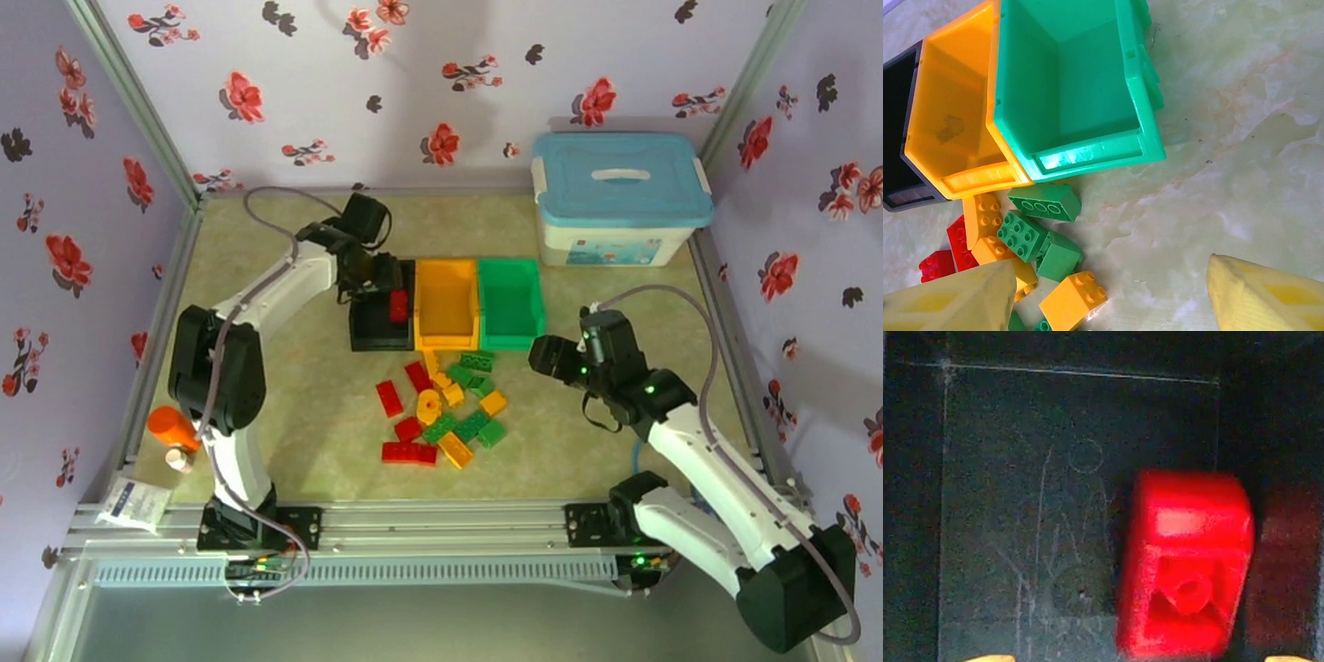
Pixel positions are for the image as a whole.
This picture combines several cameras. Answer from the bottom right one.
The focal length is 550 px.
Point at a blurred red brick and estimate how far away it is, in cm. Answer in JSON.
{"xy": [1185, 566], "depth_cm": 15.9}
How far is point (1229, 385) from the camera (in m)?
0.19
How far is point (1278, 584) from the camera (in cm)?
15.3
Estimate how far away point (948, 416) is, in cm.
18.7
